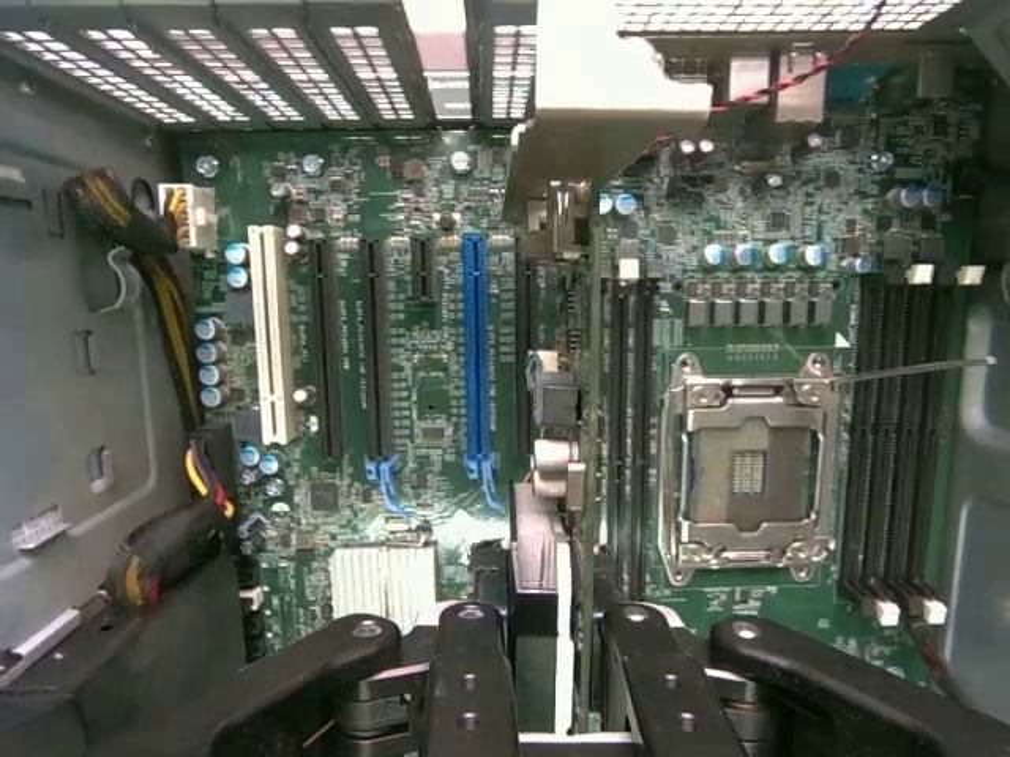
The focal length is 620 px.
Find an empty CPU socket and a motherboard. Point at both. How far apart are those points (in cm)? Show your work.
Empty CPU socket: at (750, 475), depth ~ 26.5 cm
Motherboard: at (396, 380), depth ~ 25.8 cm
Difference in the image plane ~ 15.5 cm
Depth difference = 26.5 - 25.8 = 0.7 cm
Total distance = sqrt(difference in the image plane**2 + depth difference**2) = sqrt(15.5**2 + 0.7**2) = 15.5 cm
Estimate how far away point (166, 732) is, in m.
0.076
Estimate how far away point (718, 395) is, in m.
0.260
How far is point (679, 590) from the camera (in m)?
0.274
